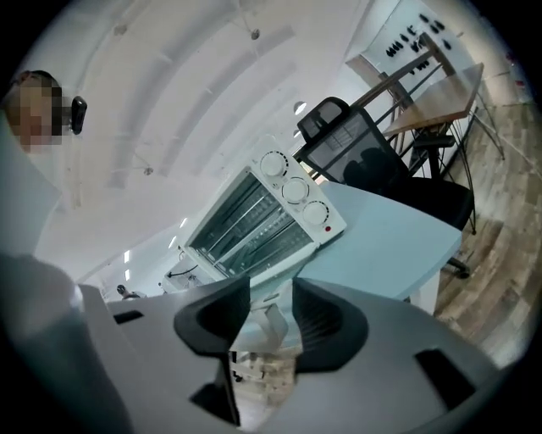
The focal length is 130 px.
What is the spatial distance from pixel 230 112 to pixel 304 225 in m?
4.308

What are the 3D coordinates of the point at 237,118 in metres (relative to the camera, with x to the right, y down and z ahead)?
(-1.049, -3.045, 3.419)

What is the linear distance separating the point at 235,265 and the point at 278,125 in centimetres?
612.5

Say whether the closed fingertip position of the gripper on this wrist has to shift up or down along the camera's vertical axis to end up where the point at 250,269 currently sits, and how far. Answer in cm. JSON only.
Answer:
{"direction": "down", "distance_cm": 12.6}

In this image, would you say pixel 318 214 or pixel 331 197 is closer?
pixel 318 214

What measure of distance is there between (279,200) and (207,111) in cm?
387.7

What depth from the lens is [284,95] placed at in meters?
3.593

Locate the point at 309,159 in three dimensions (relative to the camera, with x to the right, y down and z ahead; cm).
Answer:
(25.0, -35.4, 77.0)

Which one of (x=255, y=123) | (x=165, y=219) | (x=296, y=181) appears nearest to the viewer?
(x=296, y=181)

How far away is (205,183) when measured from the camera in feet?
15.417

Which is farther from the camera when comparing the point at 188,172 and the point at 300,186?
the point at 188,172

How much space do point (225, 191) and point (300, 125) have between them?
0.700 m

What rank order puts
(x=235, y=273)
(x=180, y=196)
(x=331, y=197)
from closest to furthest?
(x=235, y=273) → (x=331, y=197) → (x=180, y=196)

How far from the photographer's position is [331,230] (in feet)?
0.833

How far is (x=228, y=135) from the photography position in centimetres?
379.3

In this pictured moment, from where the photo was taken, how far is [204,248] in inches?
15.37

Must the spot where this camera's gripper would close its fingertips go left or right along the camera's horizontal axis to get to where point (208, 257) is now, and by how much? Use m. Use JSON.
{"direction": "left", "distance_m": 0.198}

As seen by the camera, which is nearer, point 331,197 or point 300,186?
point 300,186

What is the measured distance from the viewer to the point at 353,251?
21.0cm

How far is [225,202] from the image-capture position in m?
0.294

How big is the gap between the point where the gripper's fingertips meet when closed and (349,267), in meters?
0.169

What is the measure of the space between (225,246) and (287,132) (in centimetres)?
684.5

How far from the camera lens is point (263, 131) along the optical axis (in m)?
4.781

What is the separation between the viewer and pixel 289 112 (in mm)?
4553

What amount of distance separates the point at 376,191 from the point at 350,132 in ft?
1.259

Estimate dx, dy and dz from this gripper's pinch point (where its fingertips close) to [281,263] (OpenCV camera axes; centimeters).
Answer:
(3.5, 7.3, 21.0)

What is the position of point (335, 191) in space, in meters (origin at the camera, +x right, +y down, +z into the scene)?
(0.273, -0.095, 0.499)
